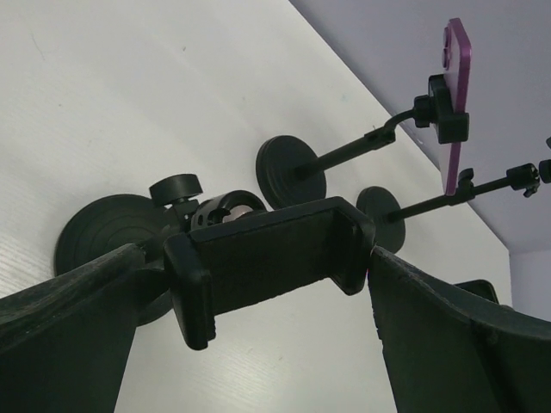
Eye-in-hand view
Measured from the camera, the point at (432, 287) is 96 millimeters away.
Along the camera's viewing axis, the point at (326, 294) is 478 millimeters out.
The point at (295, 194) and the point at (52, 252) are 275 millimeters apart.
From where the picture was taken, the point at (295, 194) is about 467 millimeters away.
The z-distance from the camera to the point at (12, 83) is 299 millimeters.
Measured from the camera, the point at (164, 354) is 324 millimeters away.
